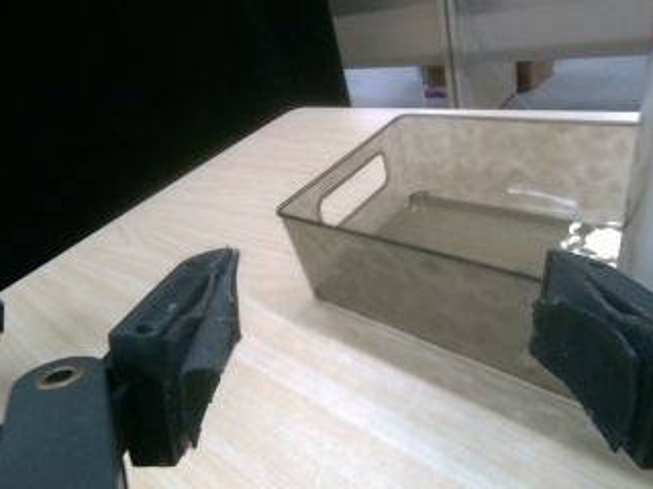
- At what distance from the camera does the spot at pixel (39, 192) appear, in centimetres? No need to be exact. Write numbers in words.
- One hundred seventeen centimetres.
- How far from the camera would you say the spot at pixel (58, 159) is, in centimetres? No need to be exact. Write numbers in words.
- One hundred eighteen centimetres.
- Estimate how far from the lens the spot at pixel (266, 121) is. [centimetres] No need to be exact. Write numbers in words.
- One hundred sixty-one centimetres.
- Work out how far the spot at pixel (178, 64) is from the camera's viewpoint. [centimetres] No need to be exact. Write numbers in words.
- One hundred thirty-five centimetres.
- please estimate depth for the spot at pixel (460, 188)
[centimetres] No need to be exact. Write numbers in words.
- Thirty-seven centimetres.
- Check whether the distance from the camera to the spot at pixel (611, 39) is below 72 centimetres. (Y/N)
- N.
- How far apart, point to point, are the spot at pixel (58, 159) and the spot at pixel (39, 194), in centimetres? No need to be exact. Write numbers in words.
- Ten centimetres.
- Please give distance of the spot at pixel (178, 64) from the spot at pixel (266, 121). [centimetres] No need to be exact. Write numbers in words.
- Thirty-six centimetres.
